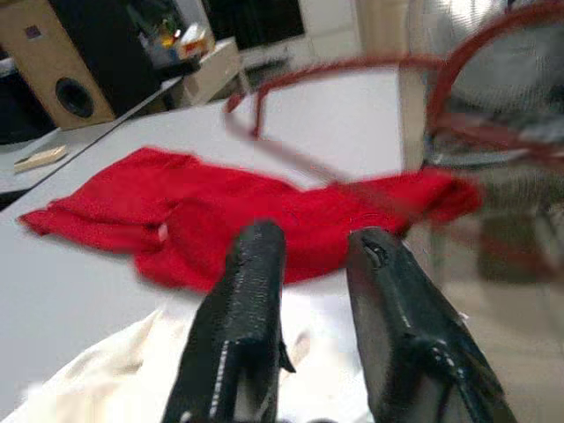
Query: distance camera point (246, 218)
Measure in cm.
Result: Estimated at 34 cm.
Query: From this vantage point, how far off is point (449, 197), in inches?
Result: It's roughly 12 in from the lens.
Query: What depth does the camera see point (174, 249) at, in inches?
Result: It's 14 in away.
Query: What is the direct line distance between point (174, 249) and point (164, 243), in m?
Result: It's about 0.02 m.
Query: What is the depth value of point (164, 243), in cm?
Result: The depth is 37 cm.
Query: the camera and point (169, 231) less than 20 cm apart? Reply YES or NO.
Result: NO
